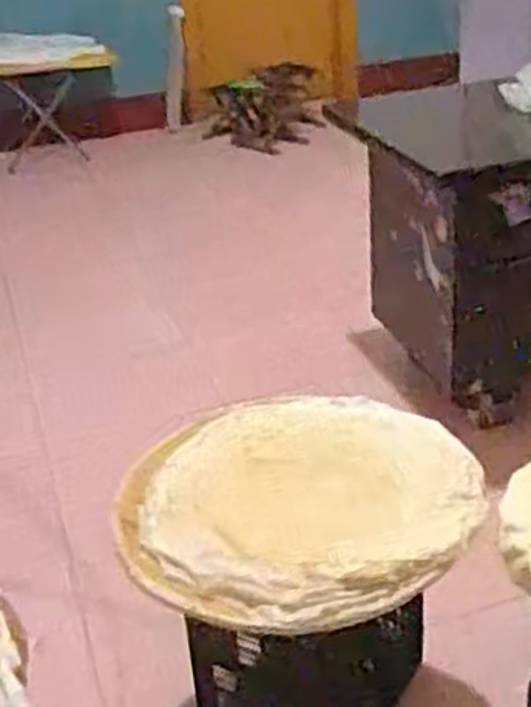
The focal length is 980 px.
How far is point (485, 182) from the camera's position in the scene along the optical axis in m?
2.21

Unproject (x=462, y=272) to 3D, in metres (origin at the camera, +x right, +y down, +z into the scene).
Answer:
(0.514, -0.212, 2.500)

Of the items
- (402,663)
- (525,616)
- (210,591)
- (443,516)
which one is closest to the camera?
(210,591)

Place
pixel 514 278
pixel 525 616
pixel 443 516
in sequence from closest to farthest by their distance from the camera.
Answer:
pixel 443 516, pixel 525 616, pixel 514 278

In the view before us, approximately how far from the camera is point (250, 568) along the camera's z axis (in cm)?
134.6

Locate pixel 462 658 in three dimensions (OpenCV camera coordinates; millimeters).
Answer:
(386, 592, 1899)

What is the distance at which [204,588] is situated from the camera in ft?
4.38

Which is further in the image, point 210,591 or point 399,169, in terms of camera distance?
point 399,169

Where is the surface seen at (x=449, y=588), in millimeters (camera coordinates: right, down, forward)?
(377, 477, 1979)

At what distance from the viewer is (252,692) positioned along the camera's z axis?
67.95 inches

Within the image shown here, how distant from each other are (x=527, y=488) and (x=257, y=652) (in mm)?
560

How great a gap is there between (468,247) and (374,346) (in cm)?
50.5

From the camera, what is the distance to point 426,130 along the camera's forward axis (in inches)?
89.04

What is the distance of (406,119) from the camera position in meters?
2.30

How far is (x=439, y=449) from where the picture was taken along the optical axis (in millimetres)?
1579

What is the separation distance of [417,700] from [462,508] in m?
0.41

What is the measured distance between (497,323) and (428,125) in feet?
2.55

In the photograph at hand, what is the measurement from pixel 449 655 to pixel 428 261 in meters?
1.02

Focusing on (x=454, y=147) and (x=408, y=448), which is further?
(x=454, y=147)

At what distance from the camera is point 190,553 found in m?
1.38

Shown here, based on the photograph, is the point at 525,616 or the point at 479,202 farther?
the point at 479,202

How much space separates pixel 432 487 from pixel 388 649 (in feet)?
1.10

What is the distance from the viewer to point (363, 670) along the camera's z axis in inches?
66.88
